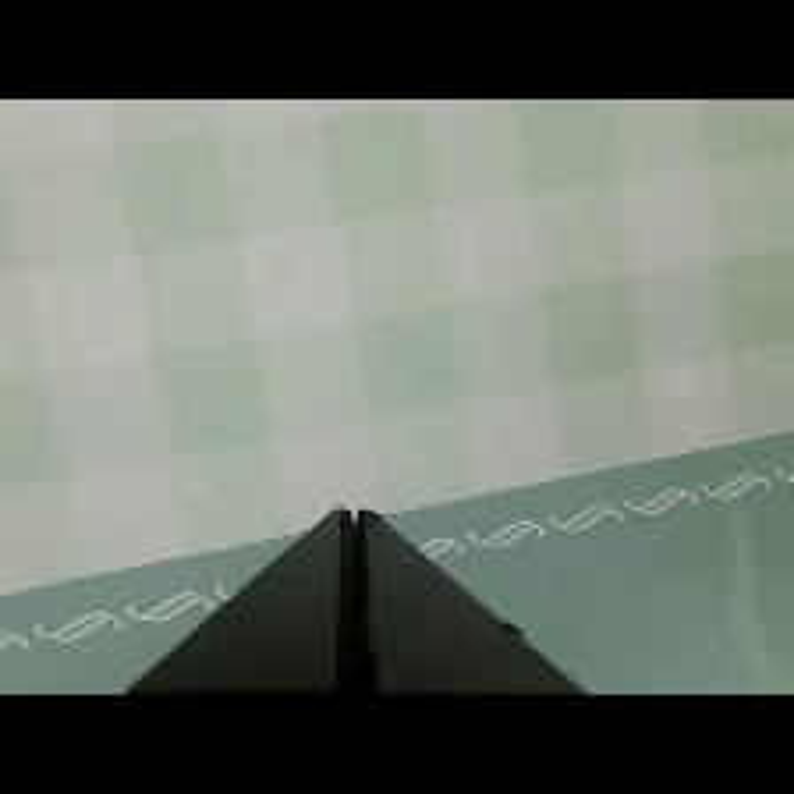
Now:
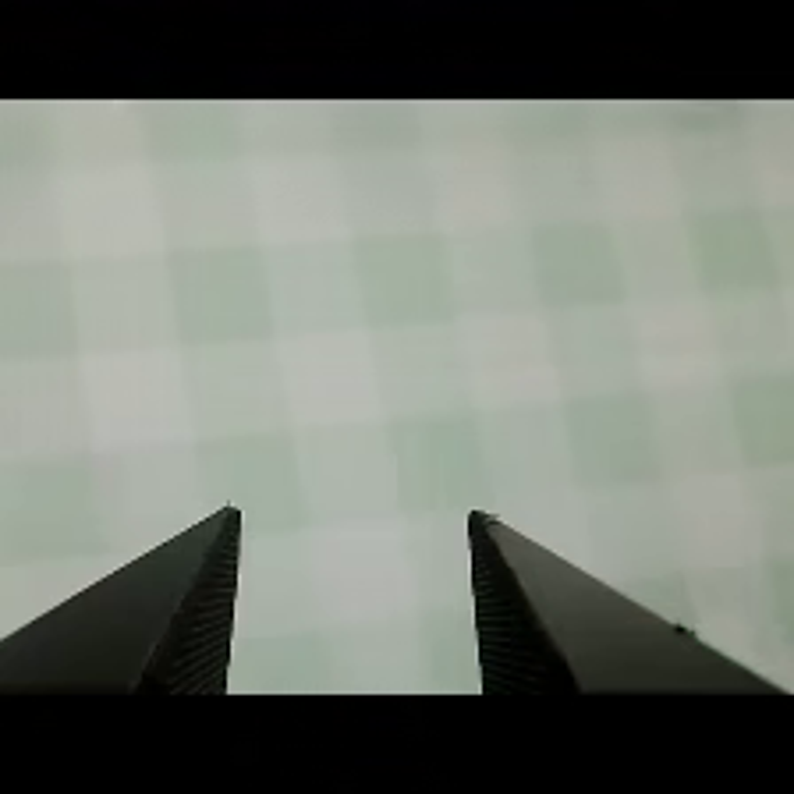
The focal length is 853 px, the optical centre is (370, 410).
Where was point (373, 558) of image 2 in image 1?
[306, 268]
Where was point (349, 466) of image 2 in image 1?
[275, 171]
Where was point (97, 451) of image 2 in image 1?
[0, 161]
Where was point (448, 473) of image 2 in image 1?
[382, 177]
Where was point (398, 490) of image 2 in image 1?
[330, 197]
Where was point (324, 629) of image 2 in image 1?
[258, 341]
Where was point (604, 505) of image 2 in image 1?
[548, 208]
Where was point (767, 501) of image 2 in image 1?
[720, 201]
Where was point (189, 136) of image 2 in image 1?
out of view
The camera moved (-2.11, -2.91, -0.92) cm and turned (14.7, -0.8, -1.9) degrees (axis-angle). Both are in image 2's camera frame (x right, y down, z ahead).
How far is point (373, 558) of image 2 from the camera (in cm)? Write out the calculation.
In image 1: (306, 268)
Lens distortion: small
Without the rotation = (306, 268) rotated by (-14.7, 0.8, 1.9) degrees = (320, 487)
Shift in y = 487 - 558 = -71 px
Pixels from centre = 487 - 410 = 77 px
Depth = (focal length * move down - pixels from centre * move ahead) / shift = (853 * (-2.91) - 77 * (-0.92)) / (-71) = (-2482.23 - (-70.84)) / (-71) = -2411.39 / (-71) = 34.0 cm
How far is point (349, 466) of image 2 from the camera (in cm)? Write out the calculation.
In image 1: (275, 171)
Lens distortion: small
Without the rotation = (275, 171) rotated by (-14.7, 0.8, 1.9) degrees = (295, 393)
Shift in y = 393 - 466 = -73 px
Pixels from centre = 393 - 410 = -17 px
Depth = (focal length * move down - pixels from centre * move ahead) / shift = (853 * (-2.91) - (-17) * (-0.92)) / (-73) = (-2482.23 - 15.64) / (-73) = -2497.87 / (-73) = 34.2 cm
